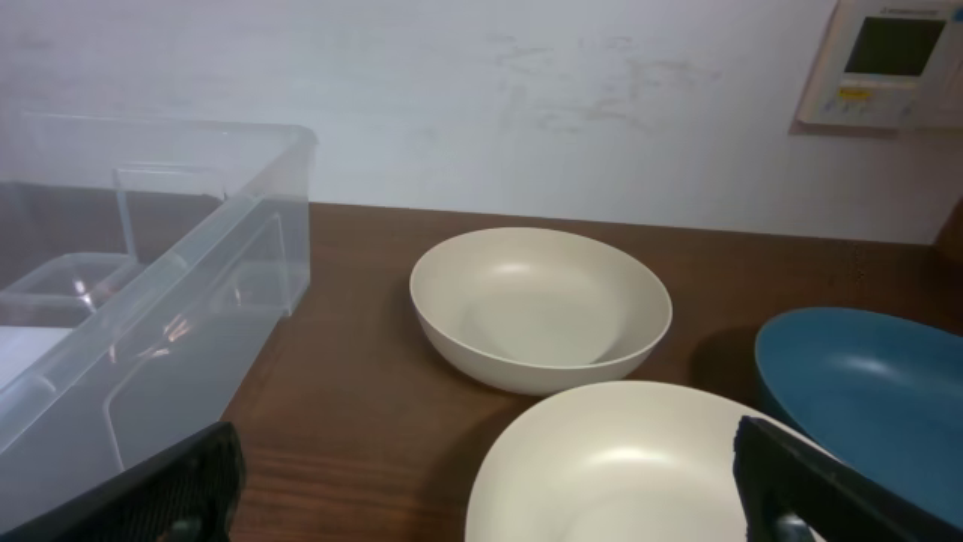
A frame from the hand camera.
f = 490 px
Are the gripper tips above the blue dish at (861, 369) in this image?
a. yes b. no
b

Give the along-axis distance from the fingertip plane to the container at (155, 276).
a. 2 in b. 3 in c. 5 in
c

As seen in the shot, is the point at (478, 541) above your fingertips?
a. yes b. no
b

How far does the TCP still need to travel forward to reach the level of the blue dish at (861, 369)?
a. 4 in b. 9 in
b

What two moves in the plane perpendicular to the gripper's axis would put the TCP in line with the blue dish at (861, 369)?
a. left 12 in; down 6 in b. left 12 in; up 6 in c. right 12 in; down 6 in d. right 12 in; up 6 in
c

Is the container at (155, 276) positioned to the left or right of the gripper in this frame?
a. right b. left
b

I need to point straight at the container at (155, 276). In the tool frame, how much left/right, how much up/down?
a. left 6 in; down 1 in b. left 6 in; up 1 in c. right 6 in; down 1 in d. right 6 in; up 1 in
a

